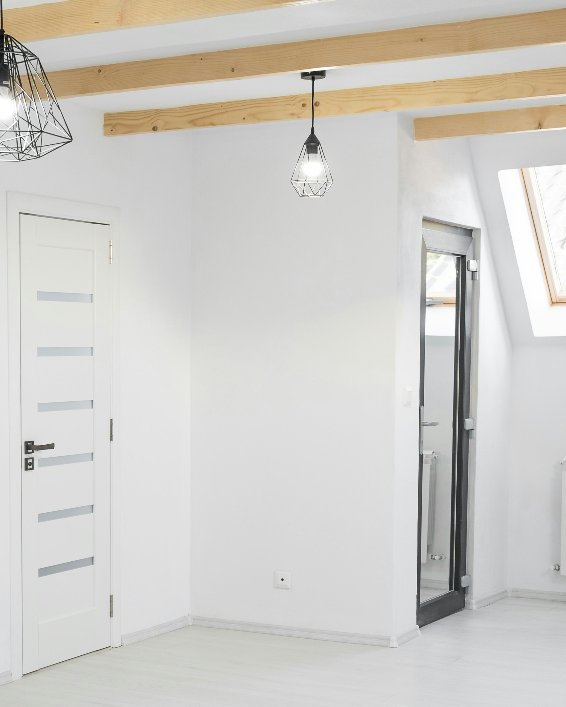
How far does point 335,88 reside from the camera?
5506 mm

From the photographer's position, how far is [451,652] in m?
5.96

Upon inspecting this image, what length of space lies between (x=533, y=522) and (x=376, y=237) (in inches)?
94.0

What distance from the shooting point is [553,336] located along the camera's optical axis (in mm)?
7382

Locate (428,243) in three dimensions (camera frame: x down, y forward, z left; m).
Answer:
(-0.59, 6.45, -0.78)

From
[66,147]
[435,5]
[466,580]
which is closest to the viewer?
[435,5]

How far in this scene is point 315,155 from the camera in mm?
5272

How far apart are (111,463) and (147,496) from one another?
362 mm

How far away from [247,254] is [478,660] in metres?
2.37

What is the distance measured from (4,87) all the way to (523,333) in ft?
15.3

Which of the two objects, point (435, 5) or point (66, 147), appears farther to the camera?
point (66, 147)

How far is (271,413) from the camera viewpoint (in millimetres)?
6308

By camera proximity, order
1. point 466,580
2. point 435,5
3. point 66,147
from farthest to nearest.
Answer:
1. point 466,580
2. point 66,147
3. point 435,5

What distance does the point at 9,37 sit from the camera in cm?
356

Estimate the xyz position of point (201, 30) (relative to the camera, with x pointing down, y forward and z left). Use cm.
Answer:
(-117, 429, 29)

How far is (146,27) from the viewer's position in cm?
424

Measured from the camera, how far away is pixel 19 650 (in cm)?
533

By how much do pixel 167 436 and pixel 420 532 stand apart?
1.44 meters

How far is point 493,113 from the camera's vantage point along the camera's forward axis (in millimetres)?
6016

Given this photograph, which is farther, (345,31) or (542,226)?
(542,226)

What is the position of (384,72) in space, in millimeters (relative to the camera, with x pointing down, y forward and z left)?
(-1204, 5120, -434)

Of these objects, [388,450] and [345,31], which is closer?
[345,31]

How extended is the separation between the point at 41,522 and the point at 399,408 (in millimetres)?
1854
